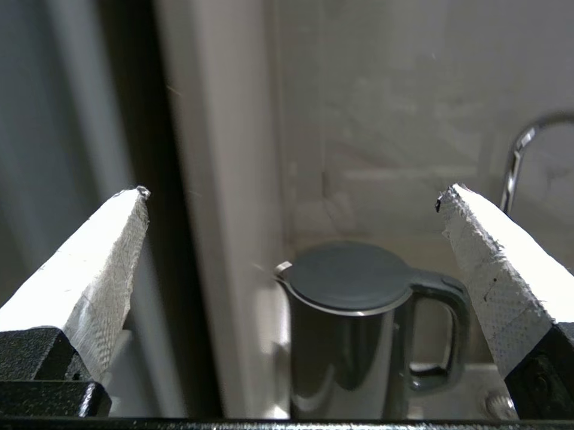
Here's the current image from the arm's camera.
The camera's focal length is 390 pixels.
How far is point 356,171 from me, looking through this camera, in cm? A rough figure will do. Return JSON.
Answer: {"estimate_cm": 77}
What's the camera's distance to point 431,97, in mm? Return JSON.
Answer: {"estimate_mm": 714}
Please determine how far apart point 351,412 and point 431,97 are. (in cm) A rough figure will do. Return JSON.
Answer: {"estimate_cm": 55}
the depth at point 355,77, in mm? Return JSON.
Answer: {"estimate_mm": 693}
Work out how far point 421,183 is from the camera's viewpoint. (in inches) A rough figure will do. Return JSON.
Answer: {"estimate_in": 31}
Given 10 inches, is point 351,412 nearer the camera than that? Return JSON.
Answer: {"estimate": false}
